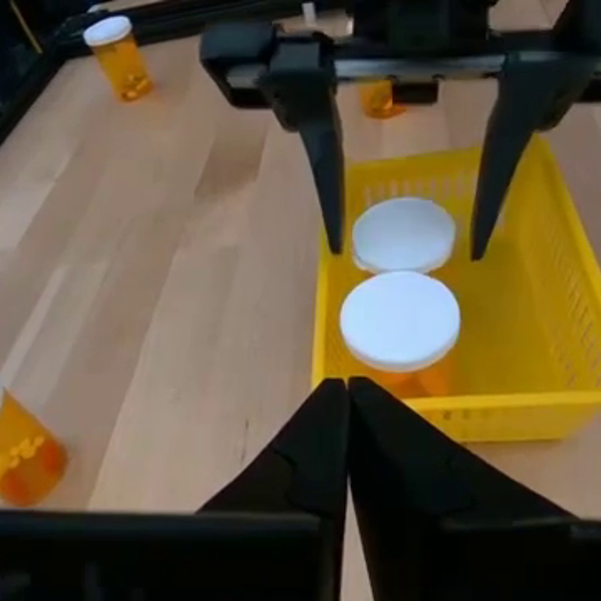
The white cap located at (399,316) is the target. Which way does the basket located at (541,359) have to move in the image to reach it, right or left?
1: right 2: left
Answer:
2
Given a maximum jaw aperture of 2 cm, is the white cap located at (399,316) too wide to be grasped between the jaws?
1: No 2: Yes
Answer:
2
